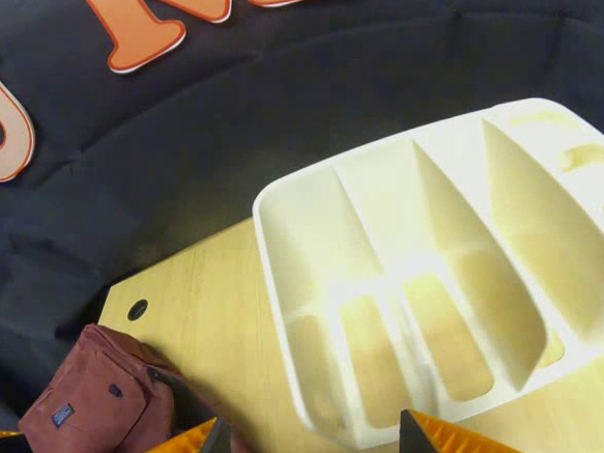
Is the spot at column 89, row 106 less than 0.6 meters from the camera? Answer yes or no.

Yes.

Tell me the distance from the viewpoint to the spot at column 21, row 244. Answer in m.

0.518 meters.

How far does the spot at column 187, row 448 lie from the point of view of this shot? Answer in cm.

9.8 centimeters.

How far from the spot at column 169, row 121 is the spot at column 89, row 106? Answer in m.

0.133 meters.

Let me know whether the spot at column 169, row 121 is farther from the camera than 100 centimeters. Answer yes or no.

No.

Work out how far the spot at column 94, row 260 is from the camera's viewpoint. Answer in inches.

23.9 inches.

